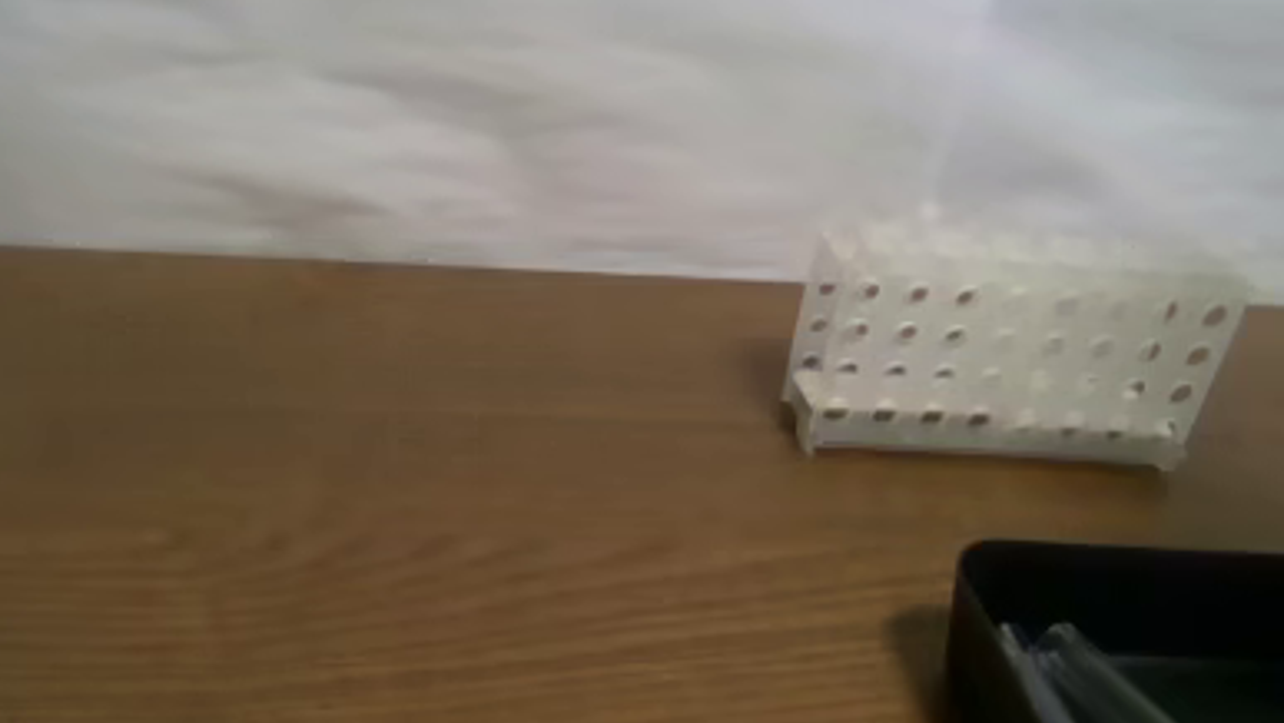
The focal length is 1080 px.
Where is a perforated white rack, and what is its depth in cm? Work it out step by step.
Pixel: (990, 343)
Opposite edges: (796, 334), (1224, 354)
Size in pixels = √((1224 − 796)² + (354 − 334)²) = 428 px
True size ≈ 18.9 cm
Depth = focal length × true size ÷ size in pixels = 1080 × 18.9 ÷ 428 = 47.7 cm
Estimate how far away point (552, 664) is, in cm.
35.8
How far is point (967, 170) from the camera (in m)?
0.62
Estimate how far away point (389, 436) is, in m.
0.47
